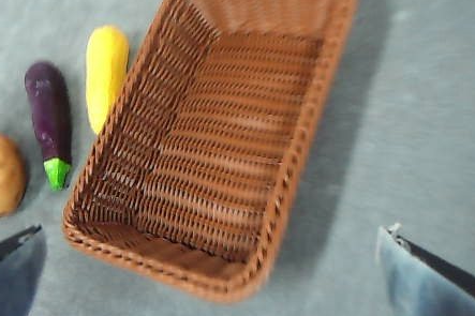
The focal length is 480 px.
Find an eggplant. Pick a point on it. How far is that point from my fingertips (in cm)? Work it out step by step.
Where the fingertips would meet: pixel (222, 239), depth ~ 13.4 cm
Eggplant: pixel (44, 80), depth ~ 54.1 cm
Forward = object depth - fingertip depth = 54.1 - 13.4 = 40.7 cm
Right of the fingertips ~ -19.9 cm
Down from the fingertips ~ -9.9 cm
Total distance = sqrt(forward**2 + right**2 + down**2) = sqrt(40.7**2 + (-19.9)**2 + (-9.9)**2) = 46.4 cm
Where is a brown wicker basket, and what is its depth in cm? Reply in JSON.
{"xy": [182, 196], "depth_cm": 44.3}
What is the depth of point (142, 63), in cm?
46.2
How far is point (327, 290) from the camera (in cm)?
36.9
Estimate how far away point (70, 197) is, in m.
0.419
